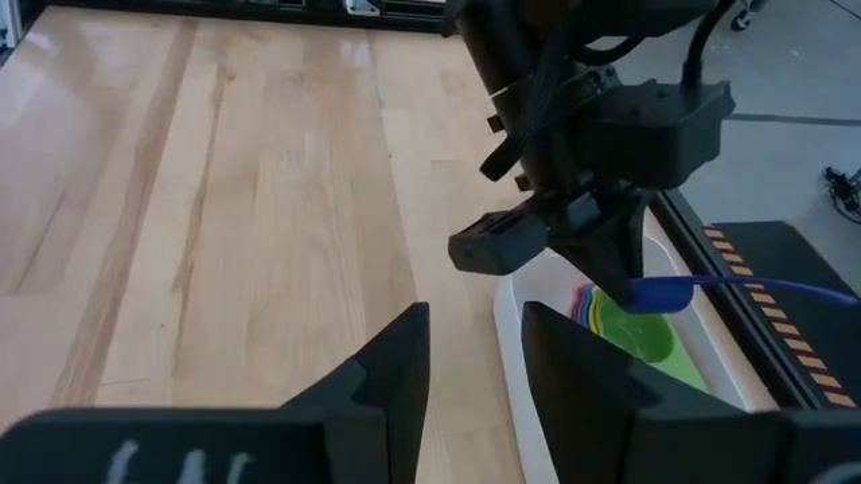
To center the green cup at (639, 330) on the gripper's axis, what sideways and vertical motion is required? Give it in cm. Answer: Right 13.8 centimetres, then down 10.9 centimetres.
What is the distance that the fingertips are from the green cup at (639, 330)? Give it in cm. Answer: Approx. 24.6 centimetres.
